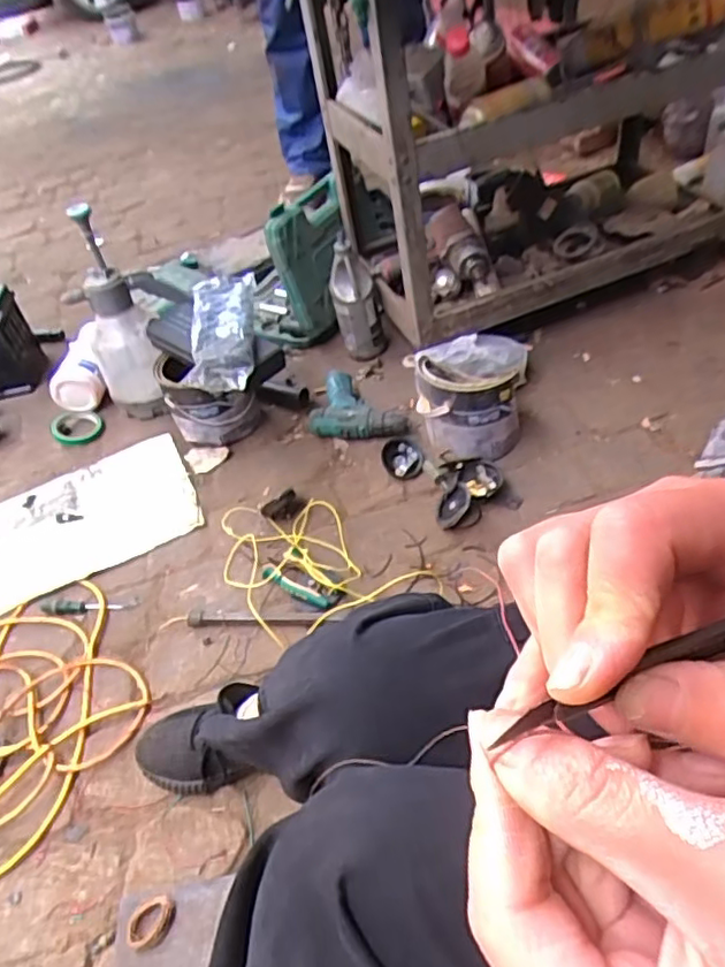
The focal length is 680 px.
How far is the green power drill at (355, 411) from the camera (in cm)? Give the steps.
Edge pixels: (308, 422), (411, 422)
Actual size ≈ 18.4 cm
Apparent size = 411 − 308 = 103 px
Distance = focal length × actual size / apparent size = 680 × 18.4 / 103 = 121.5 cm
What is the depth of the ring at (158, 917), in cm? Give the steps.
Edge pixels: (163, 894), (135, 950)
Actual size ≈ 6.1 cm
Apparent size = √((163 − 135)² + (950 − 894)²) = 63 px
Distance = focal length × actual size / apparent size = 680 × 6.1 / 63 = 65.8 cm
